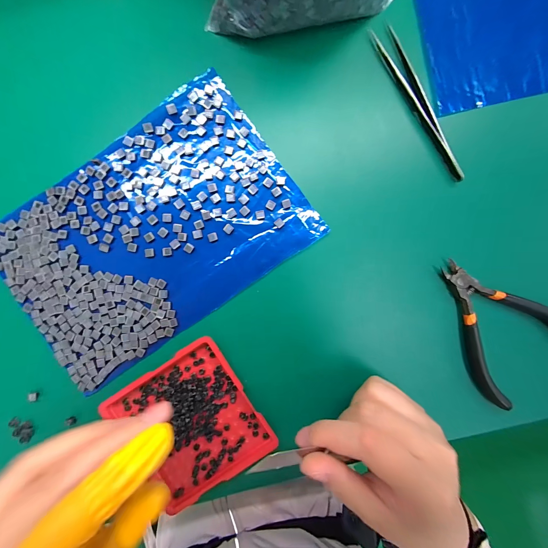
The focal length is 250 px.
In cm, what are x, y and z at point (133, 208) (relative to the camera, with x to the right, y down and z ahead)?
(-10.8, -5.1, 19.1)

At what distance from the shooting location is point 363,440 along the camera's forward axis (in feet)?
0.424

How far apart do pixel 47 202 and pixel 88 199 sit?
31mm

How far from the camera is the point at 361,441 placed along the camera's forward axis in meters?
0.129

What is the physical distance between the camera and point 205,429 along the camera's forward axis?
7.59 inches

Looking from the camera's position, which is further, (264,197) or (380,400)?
(264,197)

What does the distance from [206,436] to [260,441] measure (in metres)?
0.042

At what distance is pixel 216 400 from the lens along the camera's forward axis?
19.3cm

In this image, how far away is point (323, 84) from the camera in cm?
22.8

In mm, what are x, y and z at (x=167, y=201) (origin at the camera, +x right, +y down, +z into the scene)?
(-82, -56, 192)

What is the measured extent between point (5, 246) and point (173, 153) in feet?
0.482

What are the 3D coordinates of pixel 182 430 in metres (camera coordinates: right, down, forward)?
(-0.070, 0.119, 0.190)

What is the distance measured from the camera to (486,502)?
0.971ft

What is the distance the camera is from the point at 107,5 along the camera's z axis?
23.5cm

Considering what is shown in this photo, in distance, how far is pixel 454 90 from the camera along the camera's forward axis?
7.50 inches

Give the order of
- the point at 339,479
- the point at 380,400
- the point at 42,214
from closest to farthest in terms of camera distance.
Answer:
1. the point at 339,479
2. the point at 380,400
3. the point at 42,214

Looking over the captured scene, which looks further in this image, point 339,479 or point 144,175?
point 144,175

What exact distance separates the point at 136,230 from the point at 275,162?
12.0 cm

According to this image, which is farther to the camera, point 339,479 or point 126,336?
point 126,336

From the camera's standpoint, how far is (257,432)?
19.4 centimetres

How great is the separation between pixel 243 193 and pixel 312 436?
17.0 centimetres

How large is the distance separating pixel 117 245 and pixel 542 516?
0.484 m

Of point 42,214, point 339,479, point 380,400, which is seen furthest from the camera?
point 42,214
